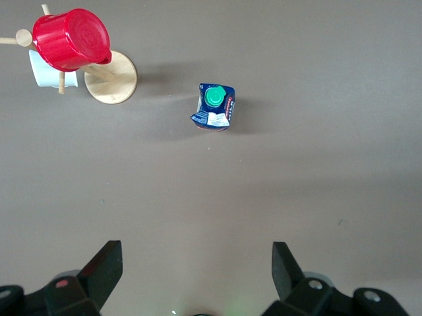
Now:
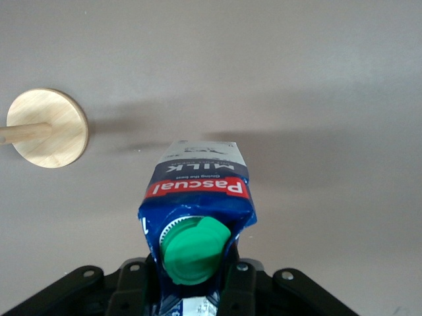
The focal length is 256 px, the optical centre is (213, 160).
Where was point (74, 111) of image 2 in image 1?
[130, 66]
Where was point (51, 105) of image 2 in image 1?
[116, 61]
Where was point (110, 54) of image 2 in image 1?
[157, 32]
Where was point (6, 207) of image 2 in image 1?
[74, 131]
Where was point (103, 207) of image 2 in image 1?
[141, 133]
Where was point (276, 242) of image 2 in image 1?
[257, 165]
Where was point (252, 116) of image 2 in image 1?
[243, 77]
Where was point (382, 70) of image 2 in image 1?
[325, 53]
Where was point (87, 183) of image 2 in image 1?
[132, 116]
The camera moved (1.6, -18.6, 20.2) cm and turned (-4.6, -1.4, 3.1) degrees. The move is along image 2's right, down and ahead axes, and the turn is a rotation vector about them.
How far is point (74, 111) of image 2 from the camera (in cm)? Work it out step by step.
Match in image 1: (130, 66)
Lens distortion: small
Without the rotation = (130, 66) rotated by (4.6, 1.4, -3.1) degrees = (129, 47)
Disparity in y = 47 − 111 = -64 px
Pixels from centre = 47 − 160 = -113 px
Depth = (focal length × move down − pixels from centre × move ahead) / disparity = (256 × (-18.6) − (-113) × 20.2) / (-64) = (-4761.6 − (-2282.6)) / (-64) = -2479 / (-64) = 38.7 cm
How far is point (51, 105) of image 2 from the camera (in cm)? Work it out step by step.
Match in image 1: (116, 61)
Lens distortion: small
Without the rotation = (116, 61) rotated by (4.6, 1.4, -3.1) degrees = (114, 43)
Disparity in x = 114 − 51 = 63 px
Pixels from centre = 114 − 213 = -99 px
Depth = (focal length × move right − pixels from centre × move ahead) / disparity = (256 × 1.6 − (-99) × 20.2) / 63 = (409.6 − (-1999.8)) / 63 = 2409.4 / 63 = 38.2 cm
